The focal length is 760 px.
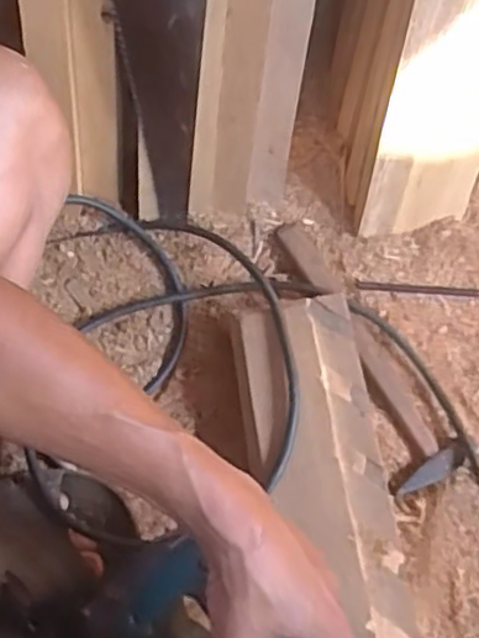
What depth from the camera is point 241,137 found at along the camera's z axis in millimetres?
710

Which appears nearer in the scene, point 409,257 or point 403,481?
point 403,481

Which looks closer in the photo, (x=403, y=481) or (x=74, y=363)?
(x=74, y=363)

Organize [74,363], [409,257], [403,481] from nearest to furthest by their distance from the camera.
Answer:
[74,363] < [403,481] < [409,257]

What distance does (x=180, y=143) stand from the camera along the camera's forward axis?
2.277ft

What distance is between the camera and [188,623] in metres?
0.544

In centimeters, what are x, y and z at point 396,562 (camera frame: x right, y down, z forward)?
(12.7, 19.6, 66.1)

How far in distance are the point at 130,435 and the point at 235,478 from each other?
0.228 feet

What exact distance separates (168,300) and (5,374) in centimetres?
35.2

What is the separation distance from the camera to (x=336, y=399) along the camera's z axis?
2.295 feet

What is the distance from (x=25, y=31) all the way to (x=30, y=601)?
0.454 m

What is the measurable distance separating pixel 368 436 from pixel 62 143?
0.372 meters

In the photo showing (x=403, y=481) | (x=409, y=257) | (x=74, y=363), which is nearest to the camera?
(x=74, y=363)

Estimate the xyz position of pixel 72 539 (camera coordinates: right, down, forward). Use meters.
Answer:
(-0.143, 0.184, 0.661)

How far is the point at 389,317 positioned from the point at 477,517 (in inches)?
7.87

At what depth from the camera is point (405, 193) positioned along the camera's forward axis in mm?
772

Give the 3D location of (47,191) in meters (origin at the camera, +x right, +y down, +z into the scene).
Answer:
(-0.131, -0.087, 0.504)

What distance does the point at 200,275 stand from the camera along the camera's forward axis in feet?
2.554

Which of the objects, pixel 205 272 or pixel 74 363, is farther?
pixel 205 272

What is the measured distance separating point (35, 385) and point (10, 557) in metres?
0.269

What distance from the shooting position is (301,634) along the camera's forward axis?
1.532 ft

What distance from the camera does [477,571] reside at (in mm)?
719

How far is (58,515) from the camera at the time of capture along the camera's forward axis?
2.184 ft
